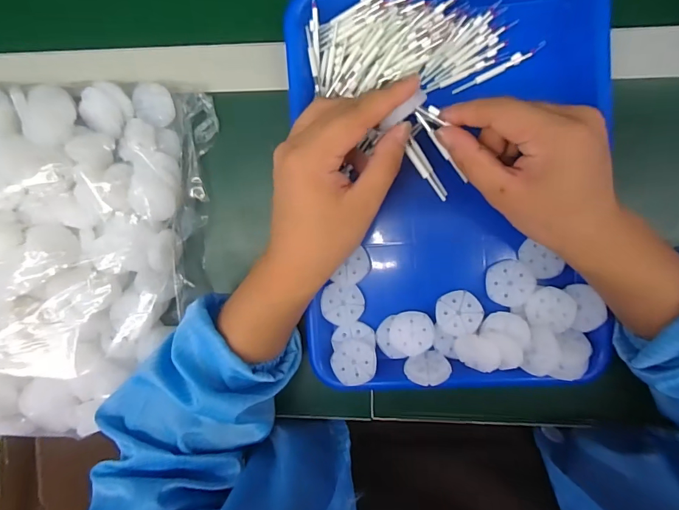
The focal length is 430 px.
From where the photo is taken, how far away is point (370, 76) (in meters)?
0.36

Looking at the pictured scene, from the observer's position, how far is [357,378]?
0.37m

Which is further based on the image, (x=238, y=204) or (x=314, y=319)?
(x=238, y=204)

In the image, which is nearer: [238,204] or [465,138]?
[465,138]

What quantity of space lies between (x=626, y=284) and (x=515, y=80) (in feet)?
0.59

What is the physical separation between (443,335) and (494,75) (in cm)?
22.2

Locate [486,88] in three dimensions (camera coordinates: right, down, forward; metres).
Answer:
(0.122, -0.138, 0.359)

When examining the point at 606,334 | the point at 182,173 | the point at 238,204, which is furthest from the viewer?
the point at 238,204

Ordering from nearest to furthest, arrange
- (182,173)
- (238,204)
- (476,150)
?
(476,150) < (182,173) < (238,204)

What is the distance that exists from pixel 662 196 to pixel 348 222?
12.38 inches

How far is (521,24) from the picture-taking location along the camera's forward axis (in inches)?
13.64

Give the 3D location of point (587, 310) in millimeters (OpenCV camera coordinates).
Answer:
(200, 44, 344)

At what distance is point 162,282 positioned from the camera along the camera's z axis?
0.38m

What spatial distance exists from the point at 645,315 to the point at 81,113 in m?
0.48

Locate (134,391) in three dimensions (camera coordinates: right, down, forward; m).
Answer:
(-0.162, 0.108, 0.346)

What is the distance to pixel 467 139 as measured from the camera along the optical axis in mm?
290

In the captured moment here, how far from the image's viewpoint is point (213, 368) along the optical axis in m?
0.33

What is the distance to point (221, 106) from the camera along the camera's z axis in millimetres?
400

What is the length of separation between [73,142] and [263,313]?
22.5 centimetres

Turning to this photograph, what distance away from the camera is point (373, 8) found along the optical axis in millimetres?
346

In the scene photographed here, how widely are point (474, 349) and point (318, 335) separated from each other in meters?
0.13

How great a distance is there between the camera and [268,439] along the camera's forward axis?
0.39 metres

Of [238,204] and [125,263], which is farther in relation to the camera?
[238,204]
